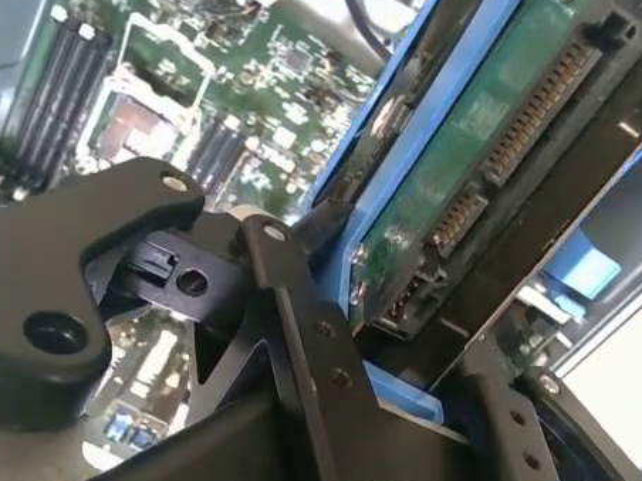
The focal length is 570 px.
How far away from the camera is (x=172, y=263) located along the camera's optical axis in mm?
108

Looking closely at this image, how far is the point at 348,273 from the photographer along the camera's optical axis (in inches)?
5.16

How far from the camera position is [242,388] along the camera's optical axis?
0.314 ft

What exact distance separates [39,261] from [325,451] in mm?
46

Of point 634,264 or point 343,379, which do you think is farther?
point 634,264

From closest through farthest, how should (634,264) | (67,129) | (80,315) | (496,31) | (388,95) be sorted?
(80,315)
(496,31)
(388,95)
(634,264)
(67,129)

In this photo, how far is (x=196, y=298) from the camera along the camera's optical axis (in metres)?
0.110

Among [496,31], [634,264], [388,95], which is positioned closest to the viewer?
[496,31]

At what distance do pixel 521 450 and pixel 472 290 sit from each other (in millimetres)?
33

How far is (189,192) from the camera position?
11.1cm

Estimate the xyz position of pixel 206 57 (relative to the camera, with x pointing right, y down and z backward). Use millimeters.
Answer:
(-85, -136, -427)

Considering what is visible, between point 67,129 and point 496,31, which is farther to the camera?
point 67,129

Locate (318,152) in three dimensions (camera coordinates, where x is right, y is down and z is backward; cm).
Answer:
(-0.1, -7.0, -45.1)

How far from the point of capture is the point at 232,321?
112 mm

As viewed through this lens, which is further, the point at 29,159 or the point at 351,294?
the point at 29,159

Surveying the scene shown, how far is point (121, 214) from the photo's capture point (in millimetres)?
95

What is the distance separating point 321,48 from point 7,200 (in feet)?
0.960

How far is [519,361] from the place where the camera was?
370 millimetres

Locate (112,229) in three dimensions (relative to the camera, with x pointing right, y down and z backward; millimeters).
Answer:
(-33, -2, -91)

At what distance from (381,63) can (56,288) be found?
38.8 centimetres

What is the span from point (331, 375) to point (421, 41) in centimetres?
11.9

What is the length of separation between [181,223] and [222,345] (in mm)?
26

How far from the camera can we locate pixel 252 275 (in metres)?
0.105
